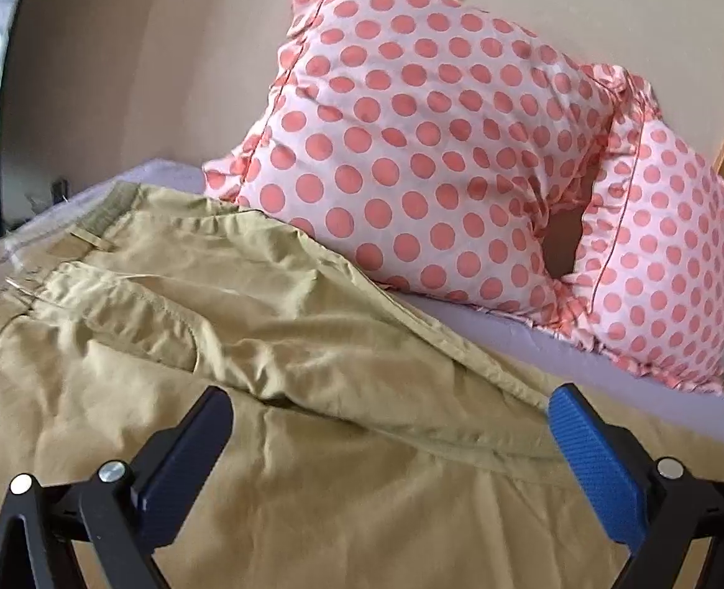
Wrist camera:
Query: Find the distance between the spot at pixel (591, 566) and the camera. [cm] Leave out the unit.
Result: 17.5
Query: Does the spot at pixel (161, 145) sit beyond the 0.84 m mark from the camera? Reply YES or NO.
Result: NO
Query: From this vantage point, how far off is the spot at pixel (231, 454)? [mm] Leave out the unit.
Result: 177
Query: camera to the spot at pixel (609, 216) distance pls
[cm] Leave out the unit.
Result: 47.3
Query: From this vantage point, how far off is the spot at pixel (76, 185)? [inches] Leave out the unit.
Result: 21.8
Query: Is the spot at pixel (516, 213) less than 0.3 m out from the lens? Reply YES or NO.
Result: NO
